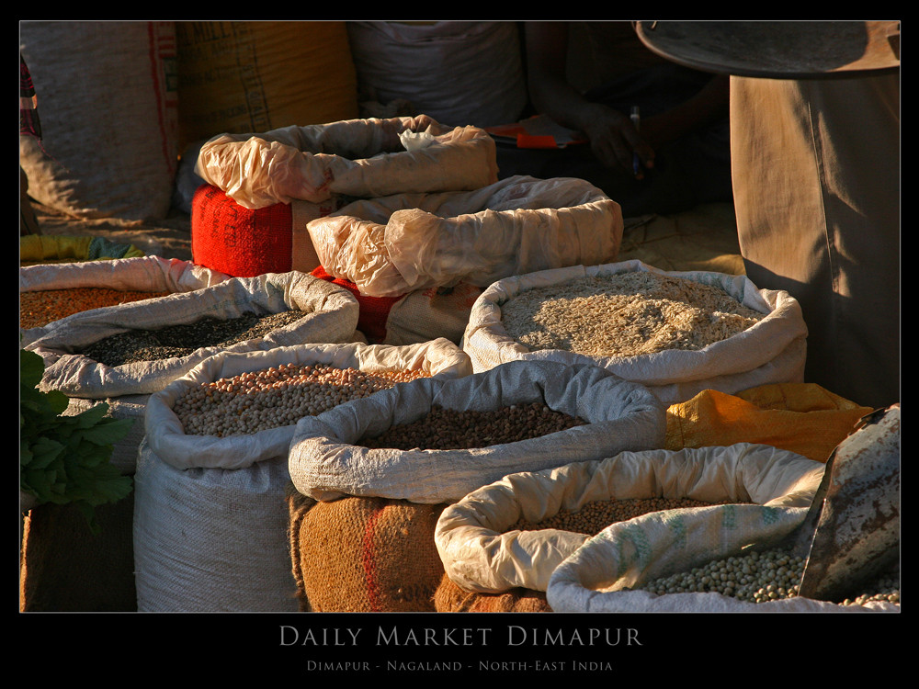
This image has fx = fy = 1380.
The distance of the white woven sack at (614, 480) from the burlap sack at (668, 366) is about 0.32 m.
As far as I can tell, the burlap sack at (668, 366) is 2.04 m from the camera.
The distance between the lens and the white woven sack at (614, 480) is 1.77 m.
